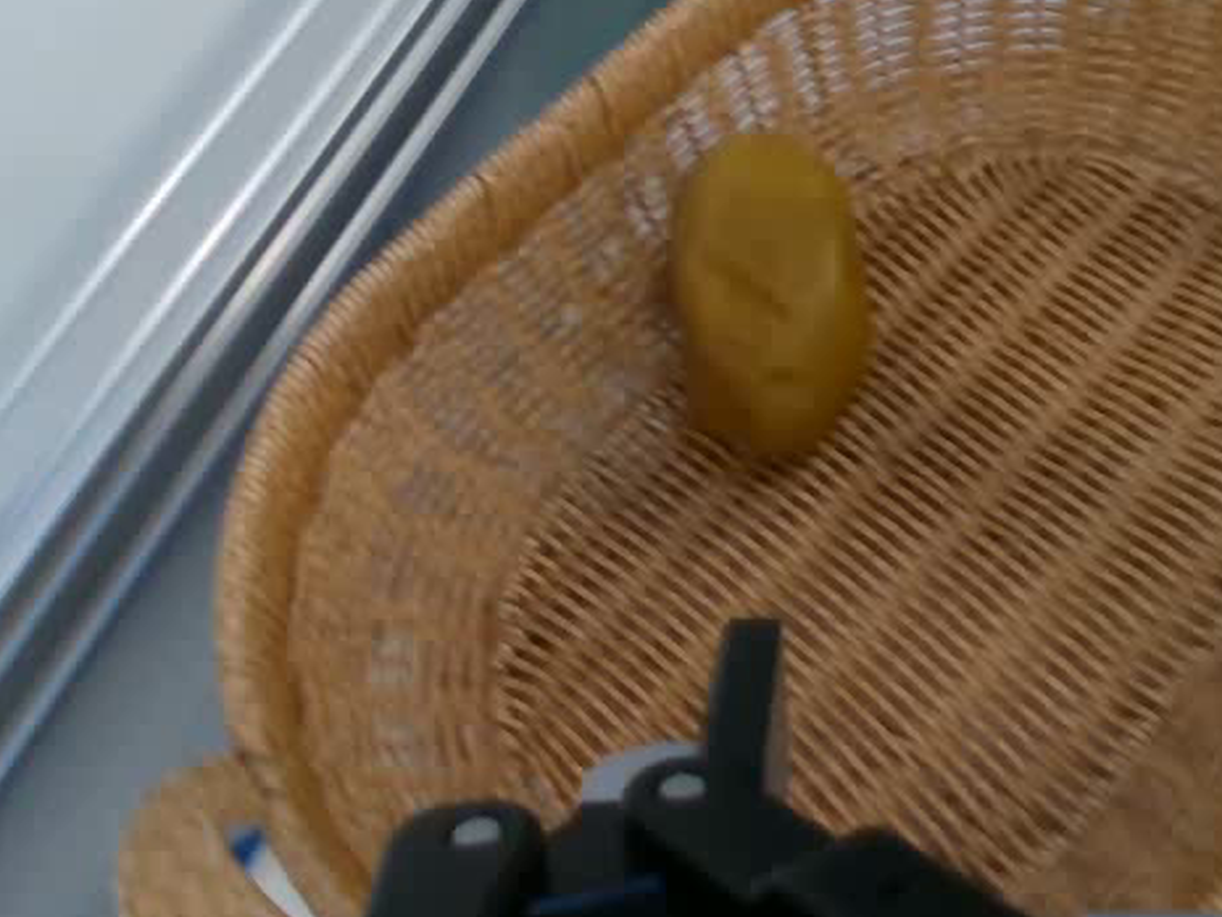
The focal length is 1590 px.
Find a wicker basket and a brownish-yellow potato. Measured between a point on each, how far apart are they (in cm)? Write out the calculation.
Wicker basket: at (1218, 412), depth ~ 44.0 cm
Brownish-yellow potato: at (767, 270), depth ~ 41.3 cm
Difference across the image ~ 12.9 cm
Depth difference = 44.0 - 41.3 = 2.7 cm
Distance = sqrt(difference across the image**2 + depth difference**2) = sqrt(12.9**2 + 2.7**2) = 13.2 cm
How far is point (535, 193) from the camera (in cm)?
43.3
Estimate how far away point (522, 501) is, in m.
0.44
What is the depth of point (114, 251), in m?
0.57
